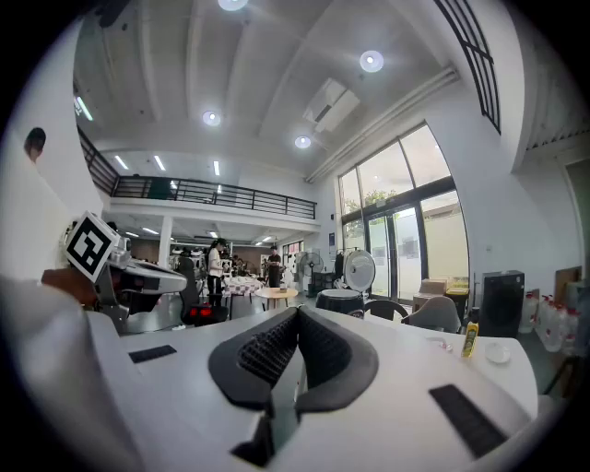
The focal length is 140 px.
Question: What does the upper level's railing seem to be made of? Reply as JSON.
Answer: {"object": "railing", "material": "metal"}

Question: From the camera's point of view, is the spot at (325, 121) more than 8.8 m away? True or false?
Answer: false

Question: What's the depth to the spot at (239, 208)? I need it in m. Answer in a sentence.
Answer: I'd say 5.08 m.

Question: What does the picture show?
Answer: A fisheye view past a black-fingered gripper over a white table, in a large high-ceilinged room with a railed upper level, tall windows and people in the background.

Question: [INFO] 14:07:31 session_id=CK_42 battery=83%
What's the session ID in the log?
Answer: CK_42

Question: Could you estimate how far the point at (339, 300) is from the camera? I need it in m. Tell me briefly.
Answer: Estimated at 0.74 m.

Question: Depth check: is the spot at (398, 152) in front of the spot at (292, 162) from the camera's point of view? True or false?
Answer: true

